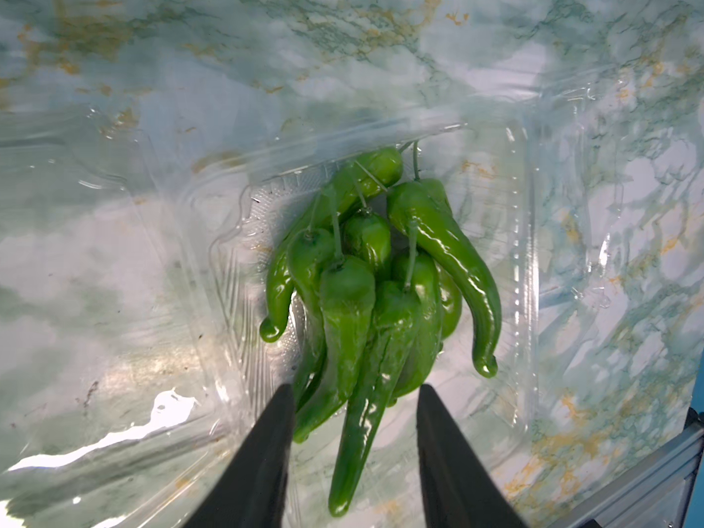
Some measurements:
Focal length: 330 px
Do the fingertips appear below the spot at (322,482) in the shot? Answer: No.
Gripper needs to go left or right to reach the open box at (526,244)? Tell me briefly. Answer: Right, as far as I can tell.
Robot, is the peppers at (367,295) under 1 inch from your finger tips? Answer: No
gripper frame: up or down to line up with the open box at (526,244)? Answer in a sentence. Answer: Move the gripper down.
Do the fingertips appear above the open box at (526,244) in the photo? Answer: No.
